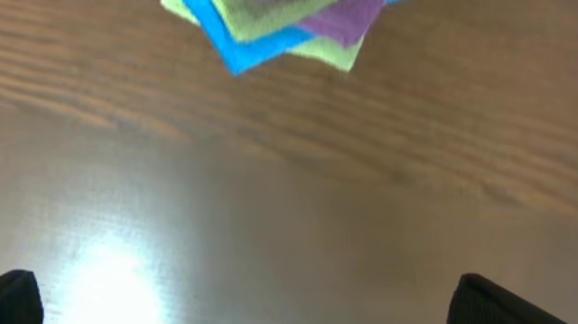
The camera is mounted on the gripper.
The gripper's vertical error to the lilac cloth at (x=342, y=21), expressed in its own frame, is 0.014 m up.
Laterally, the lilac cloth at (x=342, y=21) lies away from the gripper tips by 0.064 m to the right.
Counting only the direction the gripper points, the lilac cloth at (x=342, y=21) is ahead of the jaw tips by 0.212 m.
